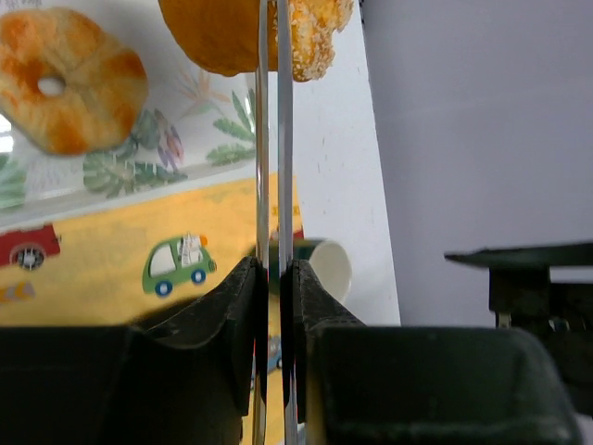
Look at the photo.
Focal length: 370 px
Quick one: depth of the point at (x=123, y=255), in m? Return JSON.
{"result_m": 0.347}

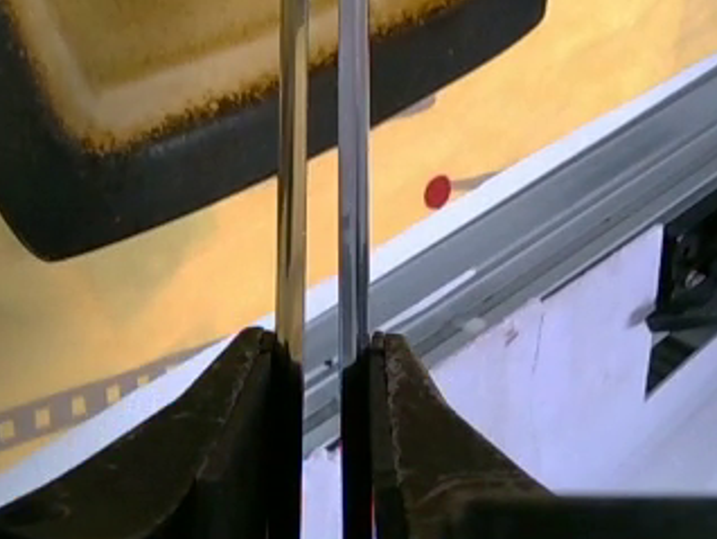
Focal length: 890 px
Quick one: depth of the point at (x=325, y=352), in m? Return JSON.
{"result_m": 0.330}

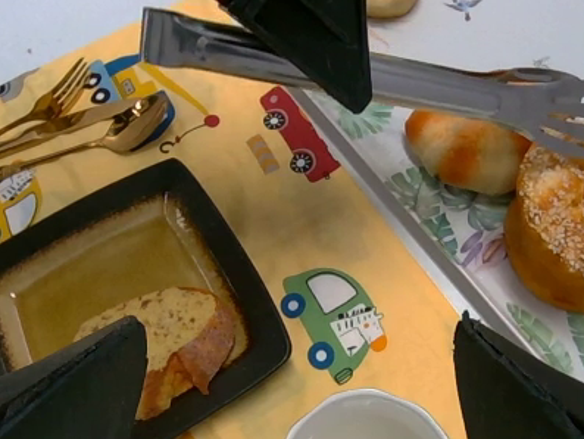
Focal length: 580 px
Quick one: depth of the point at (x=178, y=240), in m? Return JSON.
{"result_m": 0.438}

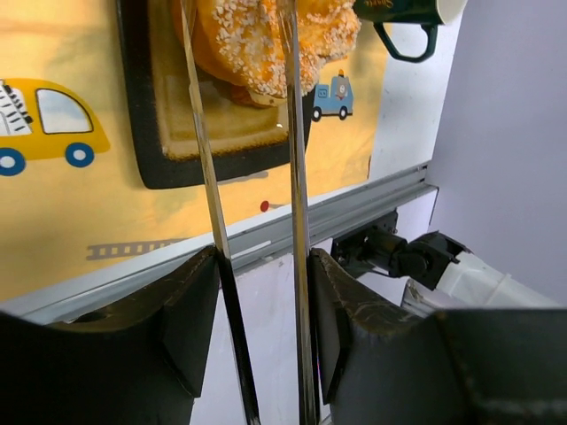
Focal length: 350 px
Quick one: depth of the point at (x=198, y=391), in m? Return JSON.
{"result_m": 0.115}

